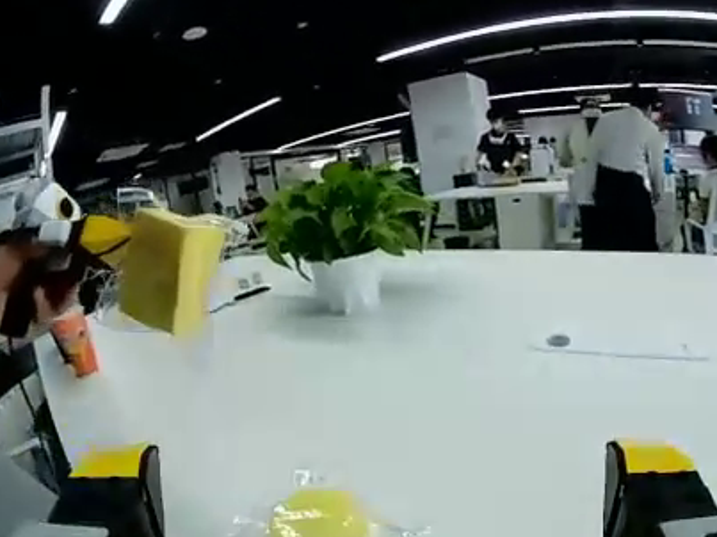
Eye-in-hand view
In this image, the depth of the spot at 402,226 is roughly 80.5 centimetres.
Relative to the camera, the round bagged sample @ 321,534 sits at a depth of 23.3 centimetres.
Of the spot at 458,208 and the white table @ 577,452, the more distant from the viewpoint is the spot at 458,208.
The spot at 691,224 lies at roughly 182.4 centimetres from the camera.
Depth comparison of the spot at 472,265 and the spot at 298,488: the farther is the spot at 472,265.
